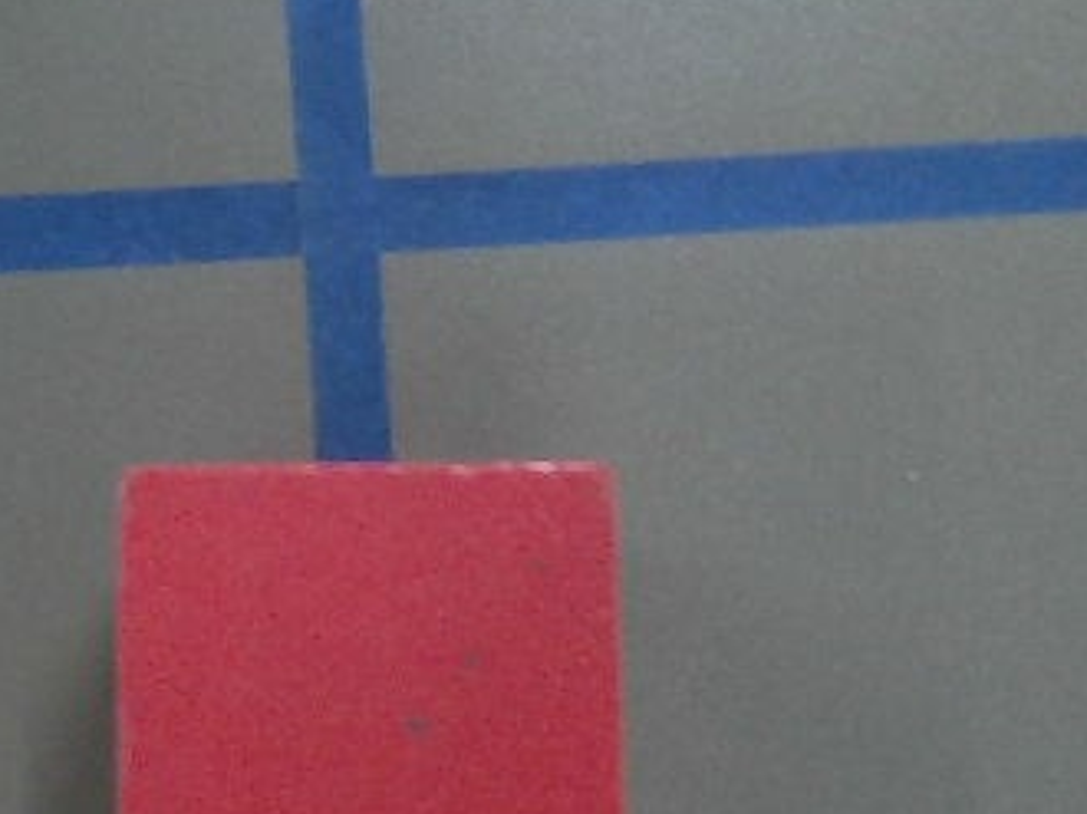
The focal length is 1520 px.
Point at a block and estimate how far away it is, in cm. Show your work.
Position in the image: (373, 772)
Endpoints: (120, 725), (617, 725)
Apparent size = 617 - 120 = 497 px
Actual size ~ 4.9 cm
Depth = focal length * actual size / apparent size = 1520 * 4.9 / 497 = 15.0 cm
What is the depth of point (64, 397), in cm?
19.9
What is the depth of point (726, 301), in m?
0.201
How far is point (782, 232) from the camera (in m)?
0.201
